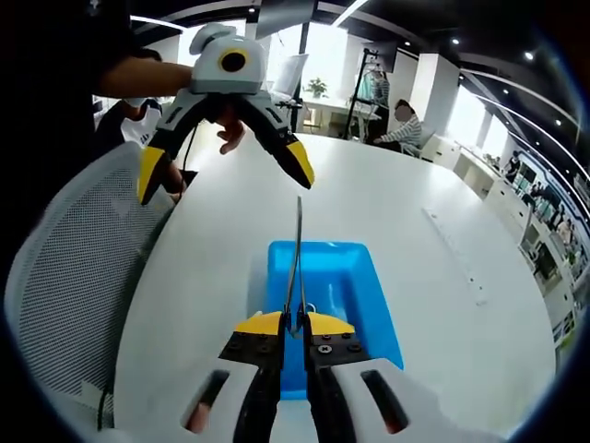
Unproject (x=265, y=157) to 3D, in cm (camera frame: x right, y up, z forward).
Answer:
(-8.7, 19.1, 51.8)

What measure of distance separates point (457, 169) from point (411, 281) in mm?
3209

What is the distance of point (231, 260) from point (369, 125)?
2433 millimetres

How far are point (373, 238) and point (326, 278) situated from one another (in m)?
0.132

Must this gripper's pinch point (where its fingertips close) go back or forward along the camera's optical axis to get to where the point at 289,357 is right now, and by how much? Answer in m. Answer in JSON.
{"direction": "forward", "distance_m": 0.046}

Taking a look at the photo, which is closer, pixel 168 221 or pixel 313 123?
pixel 168 221

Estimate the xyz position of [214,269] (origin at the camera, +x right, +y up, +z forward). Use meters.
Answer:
(-0.112, -0.059, 0.242)

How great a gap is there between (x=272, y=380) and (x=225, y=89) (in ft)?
0.744

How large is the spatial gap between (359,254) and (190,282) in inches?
8.76

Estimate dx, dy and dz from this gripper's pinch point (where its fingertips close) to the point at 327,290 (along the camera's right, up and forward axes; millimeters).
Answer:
(35, -22, 115)

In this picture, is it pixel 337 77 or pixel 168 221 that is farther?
pixel 337 77

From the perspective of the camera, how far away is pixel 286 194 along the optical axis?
39.3 centimetres

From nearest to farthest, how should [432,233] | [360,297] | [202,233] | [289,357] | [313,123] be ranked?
[289,357]
[360,297]
[202,233]
[432,233]
[313,123]

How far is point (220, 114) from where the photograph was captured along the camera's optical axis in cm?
18.7

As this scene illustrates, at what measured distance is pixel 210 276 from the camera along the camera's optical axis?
9.15 inches

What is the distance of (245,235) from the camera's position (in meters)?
0.295

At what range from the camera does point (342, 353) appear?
6.5 centimetres

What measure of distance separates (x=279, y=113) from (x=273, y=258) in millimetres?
162

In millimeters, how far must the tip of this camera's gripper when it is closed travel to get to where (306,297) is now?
106

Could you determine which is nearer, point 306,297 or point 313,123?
point 306,297

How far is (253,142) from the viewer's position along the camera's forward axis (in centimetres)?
60.0

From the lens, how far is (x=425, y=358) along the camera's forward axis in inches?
6.65

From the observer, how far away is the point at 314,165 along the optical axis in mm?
512

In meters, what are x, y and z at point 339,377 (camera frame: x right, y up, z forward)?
(0.014, -0.050, 0.049)

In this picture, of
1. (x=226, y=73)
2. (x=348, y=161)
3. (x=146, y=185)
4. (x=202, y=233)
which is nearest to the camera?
(x=146, y=185)

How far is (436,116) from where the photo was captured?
9.348 ft

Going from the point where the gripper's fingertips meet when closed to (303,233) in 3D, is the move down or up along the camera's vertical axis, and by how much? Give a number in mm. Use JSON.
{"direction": "up", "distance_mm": 48}
